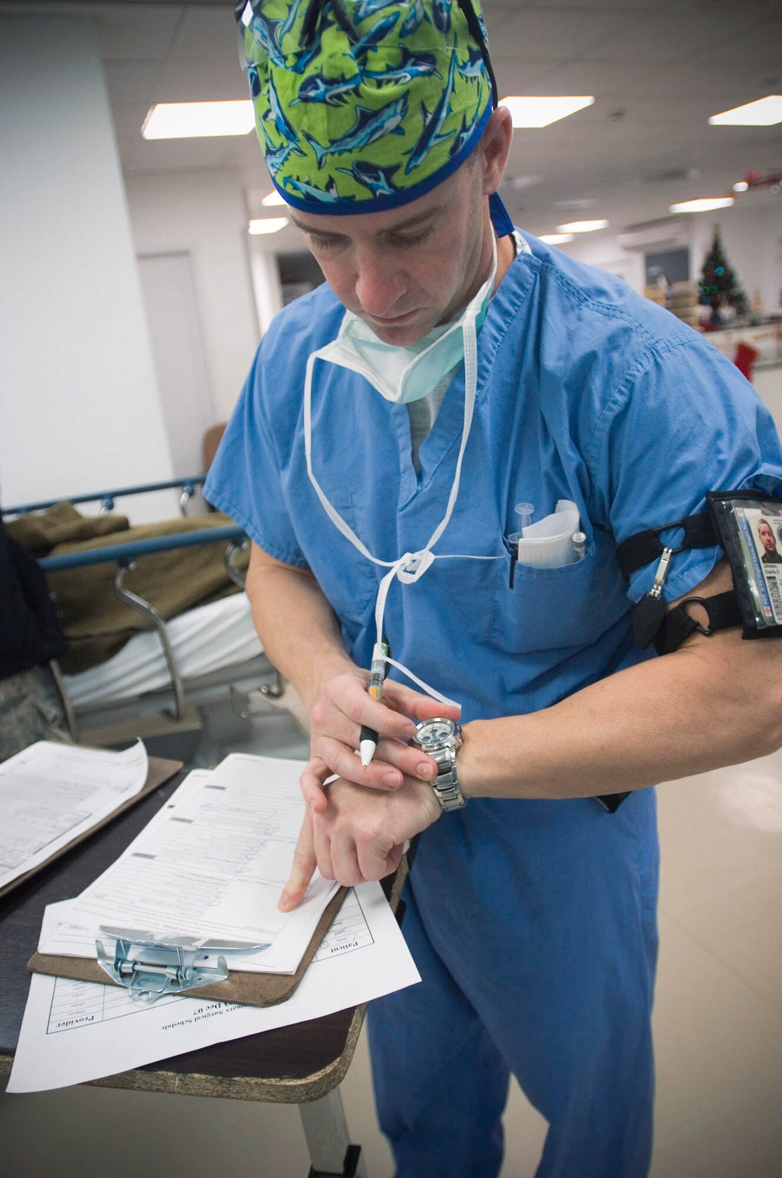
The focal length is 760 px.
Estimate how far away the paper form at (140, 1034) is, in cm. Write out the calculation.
Endpoints: (18, 1039), (403, 935)
Physical size ~ 33.9 cm
Size in pixels = sqrt((403 - 18)**2 + (1039 - 935)**2) = 399 px
Distance = focal length * physical size / size in pixels = 760 * 33.9 / 399 = 64.6 cm
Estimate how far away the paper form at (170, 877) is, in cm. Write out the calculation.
Endpoints: (79, 893), (336, 891)
Physical size ~ 27.2 cm
Size in pixels = sqrt((336 - 79)**2 + (893 - 891)**2) = 257 px
Distance = focal length * physical size / size in pixels = 760 * 27.2 / 257 = 80.4 cm
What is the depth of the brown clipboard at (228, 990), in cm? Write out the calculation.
Endpoints: (28, 970), (343, 903)
Physical size ~ 28.2 cm
Size in pixels = sqrt((343 - 28)**2 + (970 - 903)**2) = 322 px
Distance = focal length * physical size / size in pixels = 760 * 28.2 / 322 = 66.6 cm
